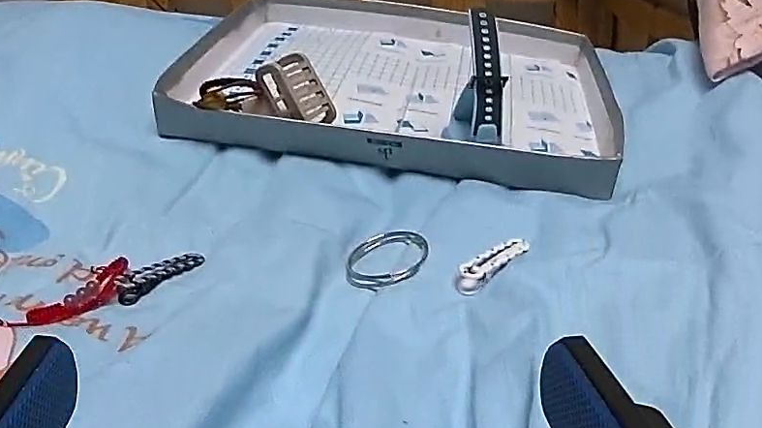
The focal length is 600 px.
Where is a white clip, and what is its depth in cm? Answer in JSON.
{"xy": [490, 263], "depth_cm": 30.1}
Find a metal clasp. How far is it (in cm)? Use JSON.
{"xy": [296, 91], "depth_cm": 41.3}
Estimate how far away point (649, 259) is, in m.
0.26
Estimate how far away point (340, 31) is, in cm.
61.3
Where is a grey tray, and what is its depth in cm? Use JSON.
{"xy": [377, 149], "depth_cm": 40.1}
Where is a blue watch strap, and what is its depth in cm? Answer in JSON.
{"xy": [483, 76], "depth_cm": 37.2}
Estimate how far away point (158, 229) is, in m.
0.36
